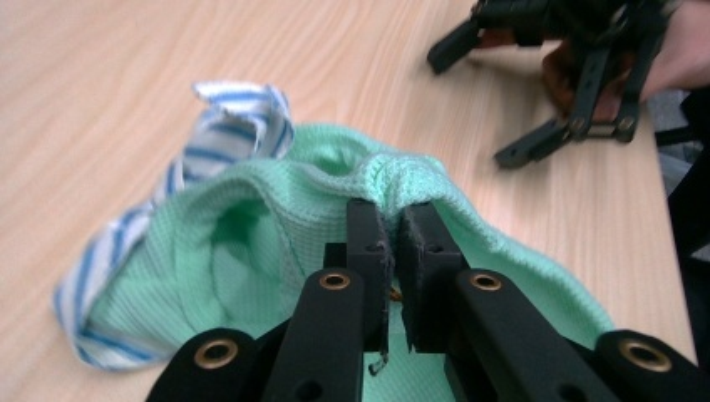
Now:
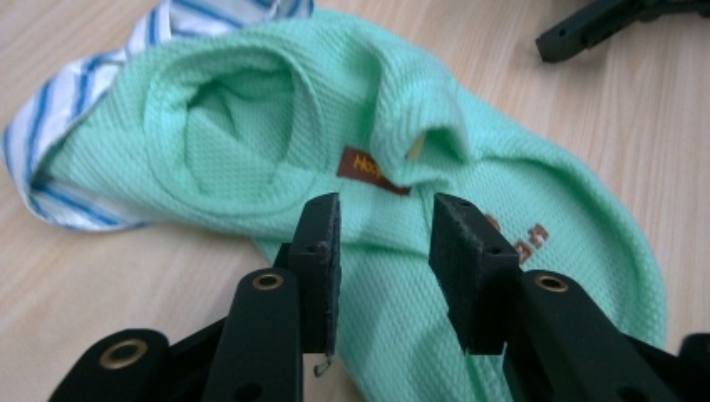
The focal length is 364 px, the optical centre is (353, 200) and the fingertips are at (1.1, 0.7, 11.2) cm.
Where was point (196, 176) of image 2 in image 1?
[224, 306]
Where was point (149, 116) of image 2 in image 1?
[179, 259]
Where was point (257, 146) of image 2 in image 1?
[272, 272]
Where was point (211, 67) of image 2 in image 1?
[217, 204]
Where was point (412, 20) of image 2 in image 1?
[391, 135]
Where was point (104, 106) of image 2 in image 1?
[140, 257]
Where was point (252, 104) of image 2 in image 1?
[263, 234]
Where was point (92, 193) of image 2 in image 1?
[130, 336]
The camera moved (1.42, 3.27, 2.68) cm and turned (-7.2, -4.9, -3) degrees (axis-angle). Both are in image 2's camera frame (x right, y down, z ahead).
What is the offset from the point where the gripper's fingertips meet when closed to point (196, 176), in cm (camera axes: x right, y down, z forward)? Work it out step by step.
Same point in image 1: (224, 306)
Lens distortion: small
Without the rotation = (224, 306) rotated by (7.2, 4.9, 3) degrees = (257, 250)
Disparity in y = 250 - 176 = 74 px
Pixels from centre = 250 - 200 = 50 px
Depth = (focal length * move down - pixels from centre * move ahead) / disparity = (364 * 3.27 - 50 * 2.68) / 74 = (1190.28 - 134) / 74 = 1056.28 / 74 = 14.3 cm
Right of the camera = (x - centre x) * depth / focal length = (196 - 353) * 14.3 / 364 = -6.2 cm
Down from the camera = (y - centre y) * depth / focal length = (176 - 200) * 14.3 / 364 = -0.9 cm
From the fingertips = (right, down, depth) - fingertips = (-6.2, -0.9, 14.3) - (1.1, 0.7, 11.2) = (-7.3, -1.6, 3.1) cm
Would the fingertips close on that exact spot? no
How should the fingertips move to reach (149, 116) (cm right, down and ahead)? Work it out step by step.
Same point in image 1: (179, 259)
Lens distortion: small
Without the rotation = (179, 259) rotated by (7.2, 4.9, 3) degrees = (216, 204)
Disparity in y = 204 - 116 = 88 px
Pixels from centre = 204 - 200 = 4 px
Depth = (focal length * move down - pixels from centre * move ahead) / disparity = (364 * 3.27 - 4 * 2.68) / 88 = (1190.28 - 10.72) / 88 = 1179.56 / 88 = 13.4 cm
Right of the camera = (x - centre x) * depth / focal length = (149 - 353) * 13.4 / 364 = -7.5 cm
Down from the camera = (y - centre y) * depth / focal length = (116 - 200) * 13.4 / 364 = -3.1 cm
From the fingertips = (right, down, depth) - fingertips = (-7.5, -3.1, 13.4) - (1.1, 0.7, 11.2) = (-8.6, -3.8, 2.2) cm
Would the fingertips close on that exact spot? no
